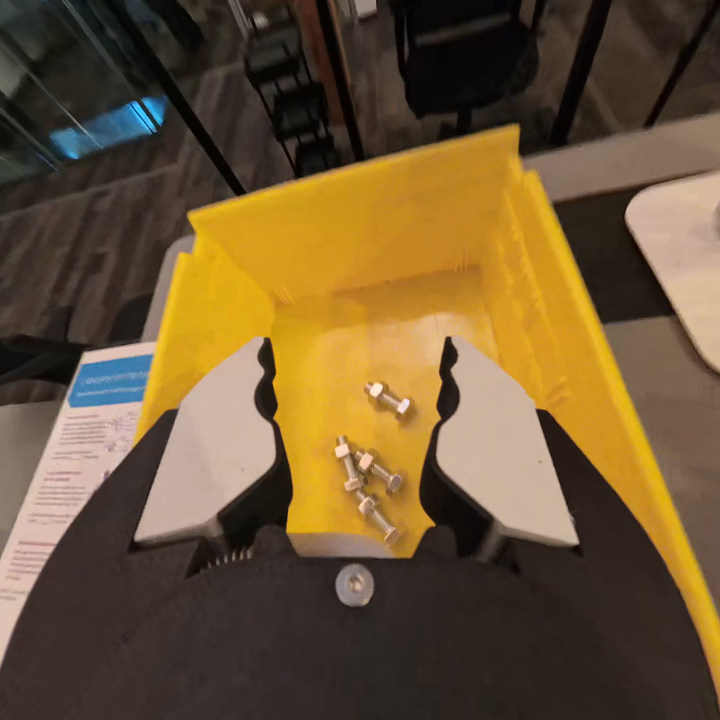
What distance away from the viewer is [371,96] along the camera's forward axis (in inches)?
91.97

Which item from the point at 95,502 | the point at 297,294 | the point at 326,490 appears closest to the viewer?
the point at 95,502

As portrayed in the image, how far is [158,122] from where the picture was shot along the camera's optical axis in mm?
2976

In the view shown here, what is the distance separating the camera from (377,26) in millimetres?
2707

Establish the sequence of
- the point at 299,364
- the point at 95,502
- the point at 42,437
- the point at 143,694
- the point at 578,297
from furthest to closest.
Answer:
the point at 42,437 > the point at 299,364 > the point at 578,297 > the point at 95,502 > the point at 143,694

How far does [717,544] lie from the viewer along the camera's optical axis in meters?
0.167

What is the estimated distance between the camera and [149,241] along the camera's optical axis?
2282mm

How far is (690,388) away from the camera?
0.650 feet

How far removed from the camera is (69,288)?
2.292 metres

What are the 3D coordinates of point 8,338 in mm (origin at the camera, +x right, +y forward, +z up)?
(-697, 622, 41)

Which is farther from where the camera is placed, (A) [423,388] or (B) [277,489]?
(A) [423,388]

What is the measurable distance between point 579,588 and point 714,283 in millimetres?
274

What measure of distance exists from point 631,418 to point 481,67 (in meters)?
1.753

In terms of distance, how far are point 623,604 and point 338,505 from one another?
186 mm

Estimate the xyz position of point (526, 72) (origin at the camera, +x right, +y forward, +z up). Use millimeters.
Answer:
(632, 1234, 1091)

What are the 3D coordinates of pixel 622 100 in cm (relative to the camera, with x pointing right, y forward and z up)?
(141.8, 175.9, 140.4)

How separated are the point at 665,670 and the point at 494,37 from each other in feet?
6.573

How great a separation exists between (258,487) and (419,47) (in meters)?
2.010

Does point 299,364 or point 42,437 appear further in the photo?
point 42,437

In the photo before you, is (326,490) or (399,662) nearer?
(399,662)

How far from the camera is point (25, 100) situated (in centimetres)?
361.1

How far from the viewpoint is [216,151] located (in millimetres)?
1357

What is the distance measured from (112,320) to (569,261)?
2.557 metres
